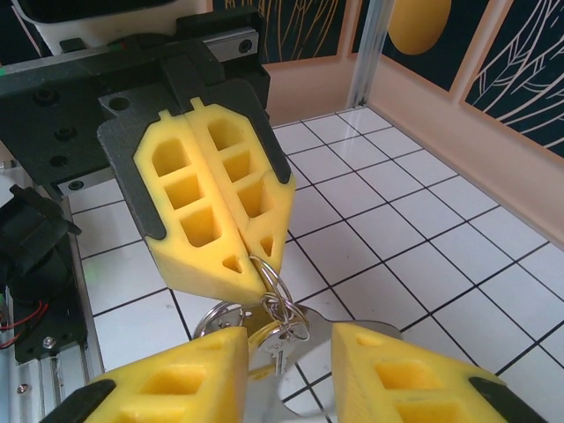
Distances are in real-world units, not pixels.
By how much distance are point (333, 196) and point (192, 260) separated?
0.55 m

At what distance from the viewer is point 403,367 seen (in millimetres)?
70

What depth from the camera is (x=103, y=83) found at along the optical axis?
0.11m

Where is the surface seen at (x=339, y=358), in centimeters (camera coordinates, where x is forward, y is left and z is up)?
(8.1, -1.4, -3.3)

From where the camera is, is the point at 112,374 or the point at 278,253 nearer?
the point at 112,374

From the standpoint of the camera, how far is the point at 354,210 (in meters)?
0.61

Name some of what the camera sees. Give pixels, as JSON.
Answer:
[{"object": "keys", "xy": [279, 345]}]

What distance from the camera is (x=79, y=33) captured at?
0.12 metres

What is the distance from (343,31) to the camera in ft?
2.64

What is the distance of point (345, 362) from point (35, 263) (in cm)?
41.1

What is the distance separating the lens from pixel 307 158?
2.335 feet

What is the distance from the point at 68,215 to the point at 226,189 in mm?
547

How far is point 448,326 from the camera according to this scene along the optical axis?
46.7 centimetres

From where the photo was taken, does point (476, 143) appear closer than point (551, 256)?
No

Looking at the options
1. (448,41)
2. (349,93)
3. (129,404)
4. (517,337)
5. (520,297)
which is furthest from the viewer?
(349,93)

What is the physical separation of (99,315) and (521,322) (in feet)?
1.86

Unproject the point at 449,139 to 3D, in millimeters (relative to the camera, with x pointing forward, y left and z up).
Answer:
(764, -371, 167)

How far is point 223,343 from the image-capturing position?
79 millimetres
